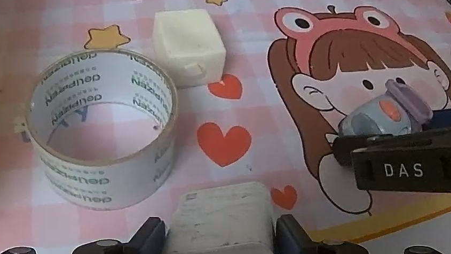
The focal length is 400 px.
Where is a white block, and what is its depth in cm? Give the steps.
Position in the image: (191, 47)
Opposite edges: (153, 50), (224, 45)
Size in pixels = √((224 - 153)² + (50 - 45)²) = 71 px
Actual size ≈ 4.8 cm
Depth = focal length × actual size / size in pixels = 400 × 4.8 / 71 = 27.0 cm
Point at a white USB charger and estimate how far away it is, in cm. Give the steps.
Position in the image: (218, 230)
Opposite edges: (164, 248), (272, 239)
Size in pixels = √((272 - 164)² + (248 - 239)²) = 108 px
Actual size ≈ 3.5 cm
Depth = focal length × actual size / size in pixels = 400 × 3.5 / 108 = 13.0 cm
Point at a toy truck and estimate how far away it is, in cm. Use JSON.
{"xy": [383, 114], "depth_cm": 22.8}
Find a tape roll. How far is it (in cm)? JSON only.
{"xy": [95, 182], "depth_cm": 18.4}
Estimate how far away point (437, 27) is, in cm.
39.5
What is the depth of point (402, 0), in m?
0.415
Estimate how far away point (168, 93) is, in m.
0.214
